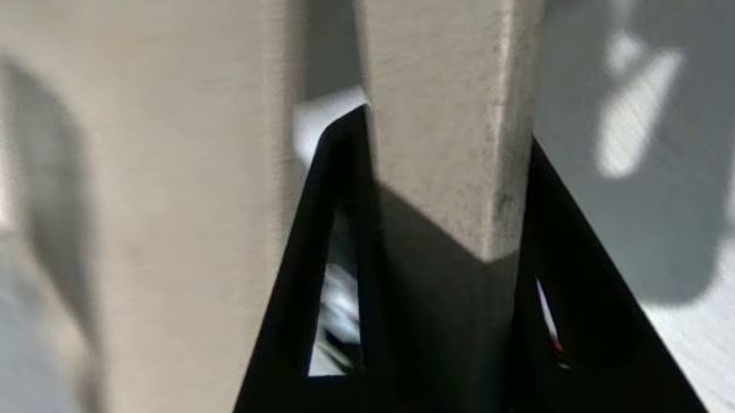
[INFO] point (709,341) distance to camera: 342 mm
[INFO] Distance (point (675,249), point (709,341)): 45 mm
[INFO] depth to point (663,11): 302 mm
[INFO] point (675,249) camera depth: 332 mm
